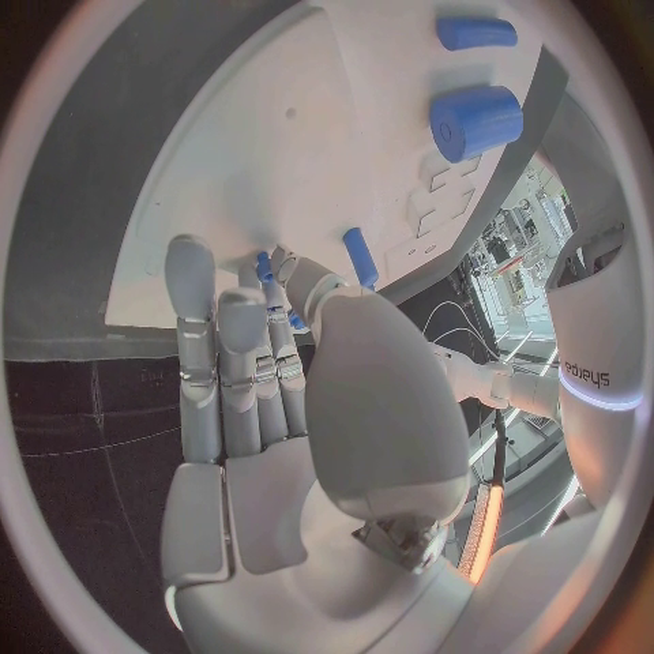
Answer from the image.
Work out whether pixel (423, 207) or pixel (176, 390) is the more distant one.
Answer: pixel (176, 390)
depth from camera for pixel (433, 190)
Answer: about 4.9 inches
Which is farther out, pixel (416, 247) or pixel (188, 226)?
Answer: pixel (416, 247)
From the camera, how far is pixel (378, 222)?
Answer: about 6.5 inches
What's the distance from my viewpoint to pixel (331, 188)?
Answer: about 4.4 inches
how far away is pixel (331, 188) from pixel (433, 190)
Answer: about 3.7 inches
